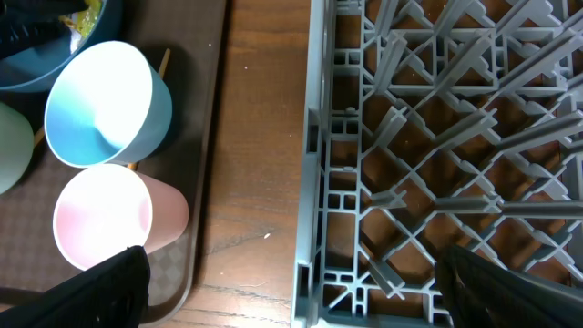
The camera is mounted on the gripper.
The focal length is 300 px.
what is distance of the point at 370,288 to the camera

9.6 inches.

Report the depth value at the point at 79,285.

2.6 inches.

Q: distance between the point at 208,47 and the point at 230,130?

3.8 inches.

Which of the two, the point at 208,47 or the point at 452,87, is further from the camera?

The point at 208,47.

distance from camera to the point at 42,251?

11.9 inches.

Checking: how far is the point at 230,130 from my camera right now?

11.7 inches.

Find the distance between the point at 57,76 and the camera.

11.2 inches.

